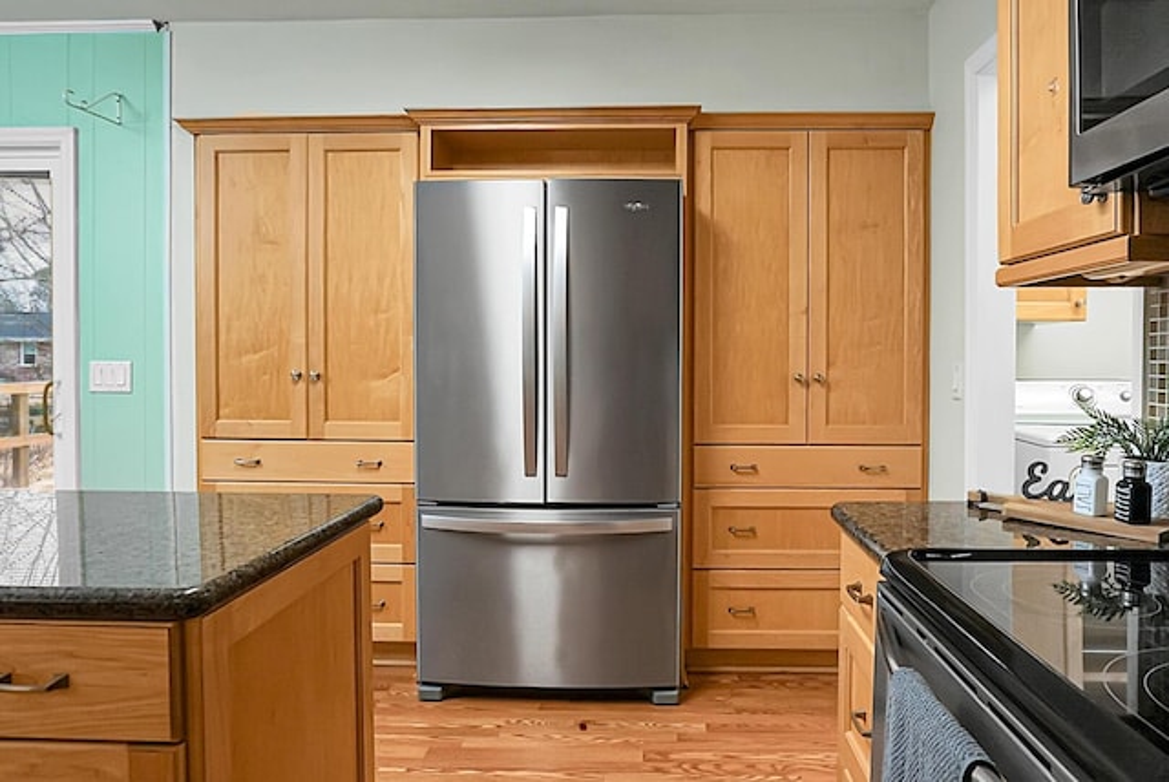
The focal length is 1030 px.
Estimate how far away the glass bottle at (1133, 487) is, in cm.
184.8
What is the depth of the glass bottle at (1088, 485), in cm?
193.7
